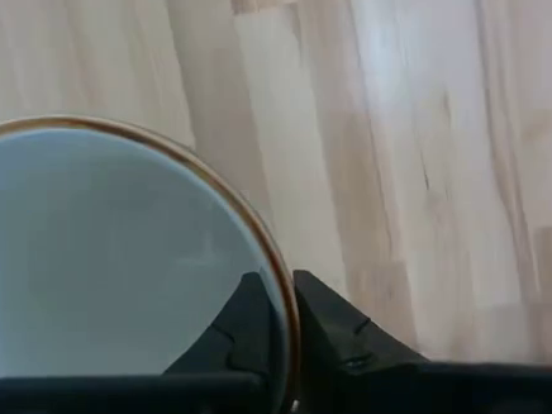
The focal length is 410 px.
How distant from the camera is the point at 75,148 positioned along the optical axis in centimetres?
10.2

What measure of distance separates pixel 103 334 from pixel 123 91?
8.65 inches

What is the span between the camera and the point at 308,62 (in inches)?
11.52

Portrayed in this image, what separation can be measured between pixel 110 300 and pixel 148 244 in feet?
0.078

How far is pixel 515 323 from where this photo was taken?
0.309m

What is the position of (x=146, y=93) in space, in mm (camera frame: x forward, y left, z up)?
(295, 95, 84)

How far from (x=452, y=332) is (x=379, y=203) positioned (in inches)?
4.29

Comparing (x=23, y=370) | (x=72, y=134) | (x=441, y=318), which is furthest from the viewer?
(x=441, y=318)

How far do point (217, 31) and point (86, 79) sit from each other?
0.102 meters

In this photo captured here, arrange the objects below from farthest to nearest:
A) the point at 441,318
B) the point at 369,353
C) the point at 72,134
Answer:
the point at 441,318, the point at 72,134, the point at 369,353

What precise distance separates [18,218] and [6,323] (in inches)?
1.39

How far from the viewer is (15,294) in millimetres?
119

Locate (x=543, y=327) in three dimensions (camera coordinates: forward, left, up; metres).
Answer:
(0.309, -0.188, -0.085)

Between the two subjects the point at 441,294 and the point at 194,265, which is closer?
the point at 194,265

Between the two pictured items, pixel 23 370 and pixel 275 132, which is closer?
pixel 23 370

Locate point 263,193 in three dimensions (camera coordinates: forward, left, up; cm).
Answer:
(30.3, 1.0, 1.0)

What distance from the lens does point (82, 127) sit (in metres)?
0.098

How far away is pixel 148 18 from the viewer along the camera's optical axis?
0.288 meters

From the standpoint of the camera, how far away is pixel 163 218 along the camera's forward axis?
11.1 centimetres

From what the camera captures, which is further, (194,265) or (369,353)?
(194,265)

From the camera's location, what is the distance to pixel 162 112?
0.297 metres

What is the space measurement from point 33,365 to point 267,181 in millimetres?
206

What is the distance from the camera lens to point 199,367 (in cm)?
5.9
